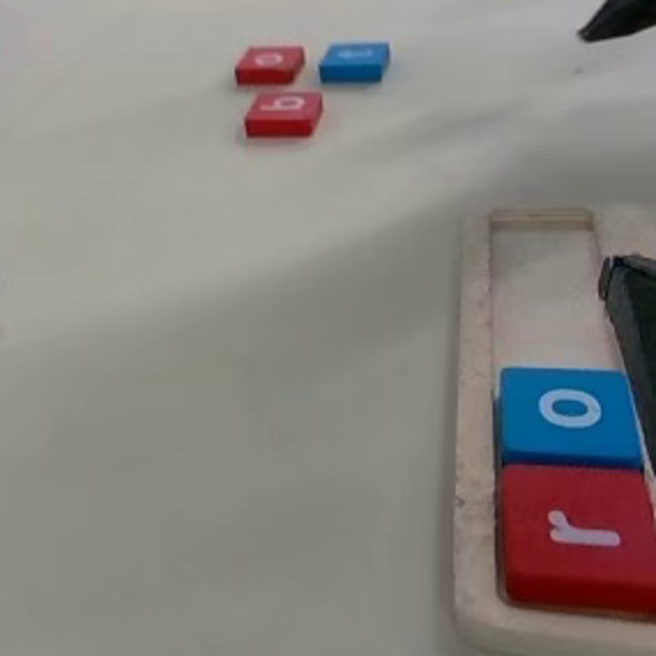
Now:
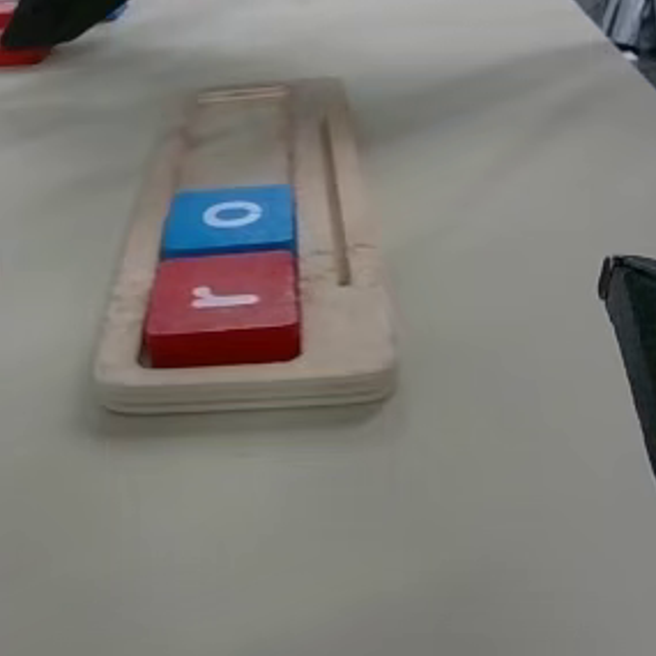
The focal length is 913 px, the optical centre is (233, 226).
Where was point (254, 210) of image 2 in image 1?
[592, 406]
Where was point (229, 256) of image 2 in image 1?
[576, 470]
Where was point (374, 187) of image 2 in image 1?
out of view
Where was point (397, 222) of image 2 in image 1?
out of view
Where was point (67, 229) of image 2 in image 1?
[381, 380]
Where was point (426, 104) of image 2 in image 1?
out of view
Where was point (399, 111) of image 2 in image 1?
out of view
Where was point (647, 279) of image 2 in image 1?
on the gripper
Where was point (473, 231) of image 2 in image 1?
out of view
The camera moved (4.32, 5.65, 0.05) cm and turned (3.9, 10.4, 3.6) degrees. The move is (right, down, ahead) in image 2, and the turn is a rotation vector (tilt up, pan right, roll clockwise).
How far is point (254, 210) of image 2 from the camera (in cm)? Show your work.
In image 1: (592, 406)
Lens distortion: small
Without the rotation = (592, 406) rotated by (-3.9, -10.4, -3.6) degrees = (427, 443)
Shift in y = 443 - 210 = 233 px
Pixels from centre = 443 - 226 = 217 px
Depth = (focal length × move down - pixels from centre × move ahead) / shift = (913 × 5.65 - 217 × 0.05) / 233 = (5158.45 - 10.85) / 233 = 5147.6 / 233 = 22.1 cm
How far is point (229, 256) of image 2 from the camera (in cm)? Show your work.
In image 1: (576, 470)
Lens distortion: small
Without the rotation = (576, 470) rotated by (-3.9, -10.4, -3.6) degrees = (418, 507)
Shift in y = 507 - 256 = 251 px
Pixels from centre = 507 - 226 = 281 px
Depth = (focal length × move down - pixels from centre × move ahead) / shift = (913 × 5.65 - 281 × 0.05) / 251 = (5158.45 - 14.05) / 251 = 5144.4 / 251 = 20.5 cm
